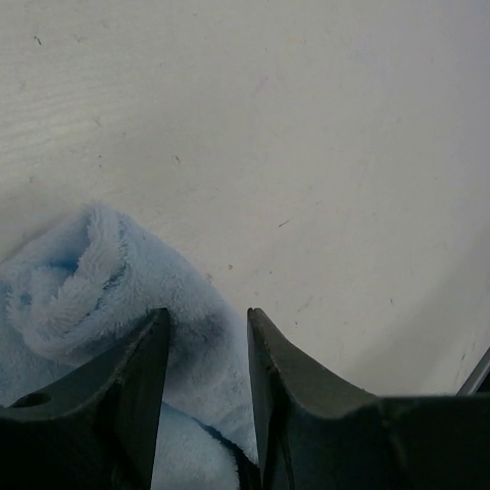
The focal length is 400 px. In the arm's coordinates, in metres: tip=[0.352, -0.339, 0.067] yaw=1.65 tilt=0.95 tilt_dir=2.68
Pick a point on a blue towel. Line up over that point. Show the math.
Blue towel: pixel (57, 305)
Spot straight below the gripper: (198, 310)
Error right in the image ≈ -0.049 m
Error up in the image ≈ 0.006 m
Image right, in the arm's axes = (cos(yaw), sin(yaw)) = (cos(1.65), sin(1.65)) = (-0.079, 0.997)
Image up, in the arm's axes = (-sin(yaw), cos(yaw)) = (-0.997, -0.079)
Move = error right * image right + error up * image up = -0.049 * (-0.079, 0.997) + 0.006 * (-0.997, -0.079) = (-0.002, -0.049) m
Target = tip + move = (0.352, -0.339) + (-0.002, -0.049) = (0.350, -0.388) m
Distance to move = sqrt((-0.002)^2 + (-0.049)^2) = 0.049 m
Lined up before moving (within 0.02 m)? 0.049 >= 0.02, so no
